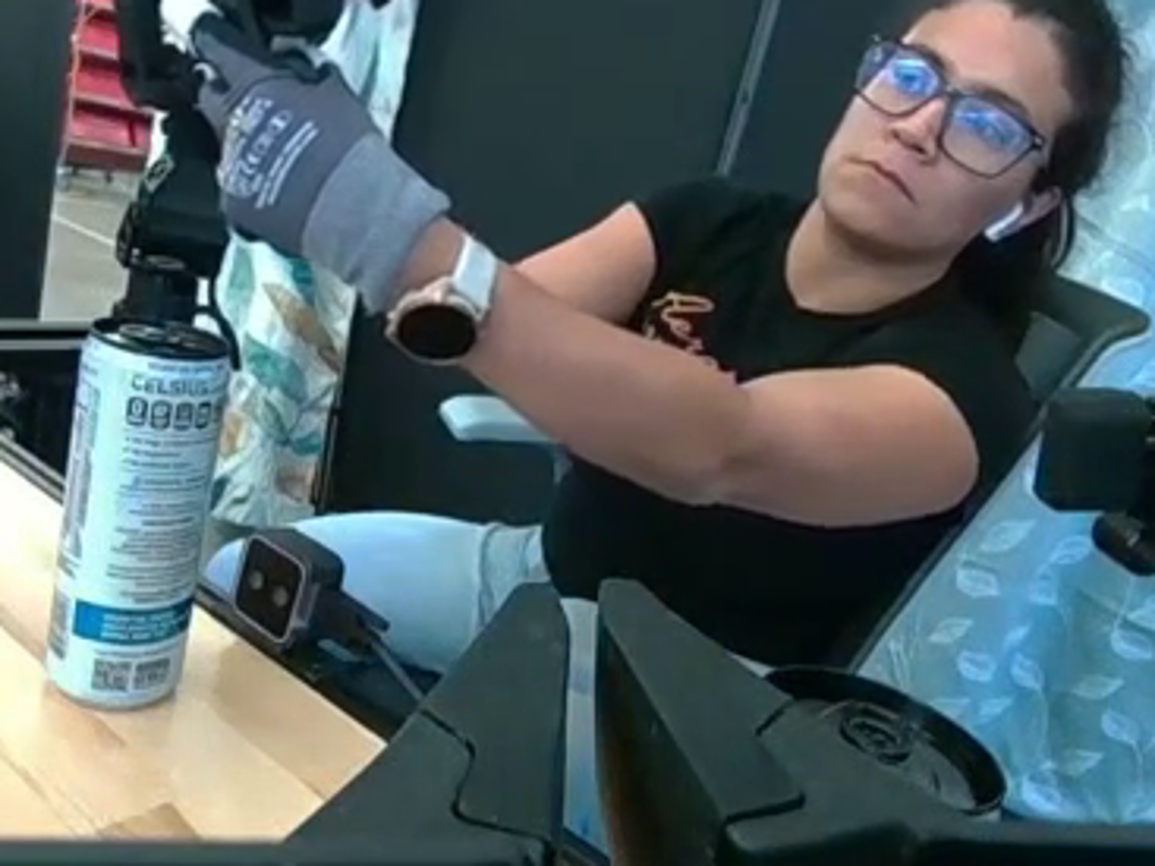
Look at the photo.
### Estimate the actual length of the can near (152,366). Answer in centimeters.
about 16.0 cm

